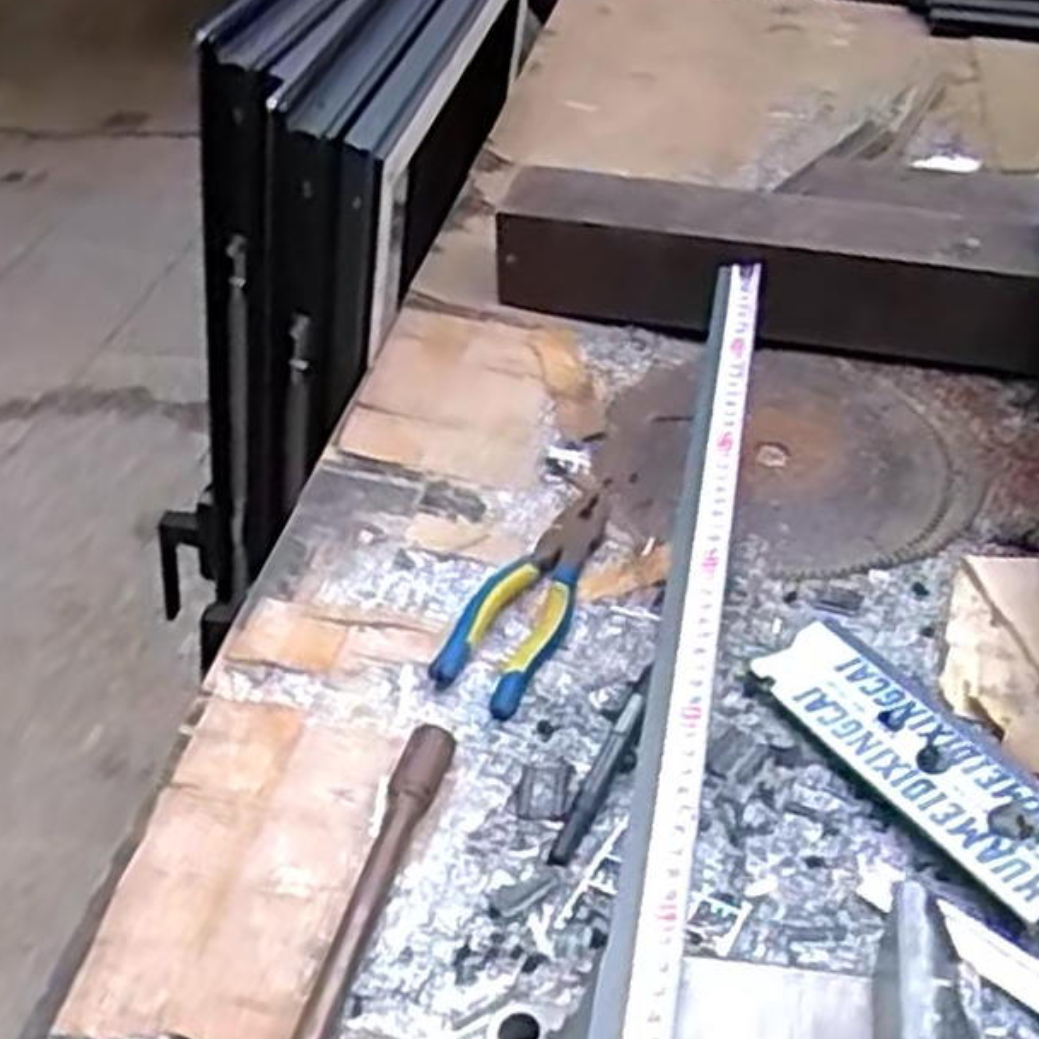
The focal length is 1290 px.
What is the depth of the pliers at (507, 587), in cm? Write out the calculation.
Opposite edges: (603, 485), (439, 689)
Real span parallel to the image plane ≈ 15.6 cm
Span in pixels = sqrt((603 - 439)^2 + (689 - 485)^2) = 262 px
Depth = focal length * real span / span in pixels = 1290 * 15.6 / 262 = 76.8 cm
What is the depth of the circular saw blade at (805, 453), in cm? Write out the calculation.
Opposite edges: (605, 414), (978, 508)
Real span parallel to the image plane ≈ 26.6 cm
Span in pixels = sqrt((978 - 605)^2 + (508 - 414)^2) = 385 px
Depth = focal length * real span / span in pixels = 1290 * 26.6 / 385 = 89.1 cm
